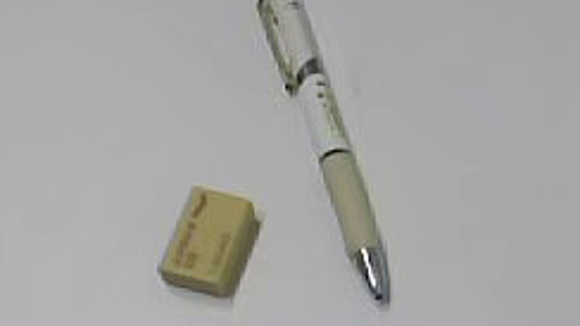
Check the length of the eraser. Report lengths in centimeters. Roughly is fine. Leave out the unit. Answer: 3
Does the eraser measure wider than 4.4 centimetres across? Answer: no
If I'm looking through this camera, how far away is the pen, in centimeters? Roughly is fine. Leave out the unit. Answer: 39
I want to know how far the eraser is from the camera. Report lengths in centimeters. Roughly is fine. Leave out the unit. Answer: 37
